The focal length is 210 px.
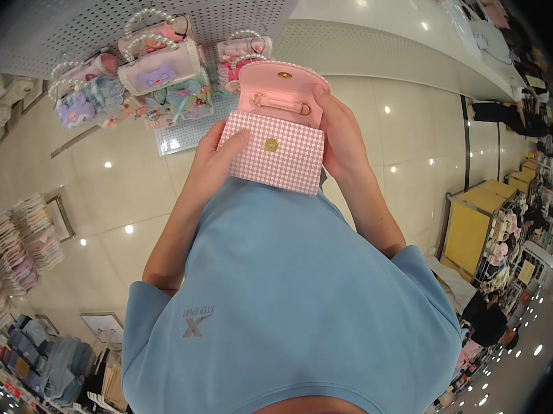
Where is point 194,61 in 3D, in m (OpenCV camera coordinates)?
(-0.140, -0.264, 0.294)

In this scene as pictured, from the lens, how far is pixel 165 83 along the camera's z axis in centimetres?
29.9

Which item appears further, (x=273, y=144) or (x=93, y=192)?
(x=93, y=192)

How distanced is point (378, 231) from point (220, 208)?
0.849ft

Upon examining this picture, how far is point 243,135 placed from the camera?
0.26 metres

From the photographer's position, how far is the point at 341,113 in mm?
232

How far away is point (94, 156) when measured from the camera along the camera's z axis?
1.11 metres

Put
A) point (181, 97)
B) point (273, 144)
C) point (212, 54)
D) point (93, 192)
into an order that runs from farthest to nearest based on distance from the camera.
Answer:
1. point (93, 192)
2. point (212, 54)
3. point (181, 97)
4. point (273, 144)

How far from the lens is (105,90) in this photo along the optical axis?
10.35 inches

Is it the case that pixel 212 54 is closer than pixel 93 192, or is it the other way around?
pixel 212 54

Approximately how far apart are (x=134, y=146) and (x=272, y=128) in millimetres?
1303

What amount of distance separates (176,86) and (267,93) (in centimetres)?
33.4

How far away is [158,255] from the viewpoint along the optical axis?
311 millimetres

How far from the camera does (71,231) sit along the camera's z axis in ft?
3.88

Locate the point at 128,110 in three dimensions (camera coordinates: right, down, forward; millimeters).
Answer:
(-405, -278, 443)

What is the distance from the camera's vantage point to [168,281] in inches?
12.59

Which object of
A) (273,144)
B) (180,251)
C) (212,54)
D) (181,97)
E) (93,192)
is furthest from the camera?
(93,192)

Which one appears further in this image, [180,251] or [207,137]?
[180,251]

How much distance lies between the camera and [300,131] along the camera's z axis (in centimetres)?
26.0

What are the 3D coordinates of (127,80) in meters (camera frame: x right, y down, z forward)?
(-0.268, -0.241, 0.270)

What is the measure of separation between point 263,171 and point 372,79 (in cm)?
170.4

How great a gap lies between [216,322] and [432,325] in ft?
0.73

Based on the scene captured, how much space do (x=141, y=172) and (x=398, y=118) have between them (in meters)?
2.06
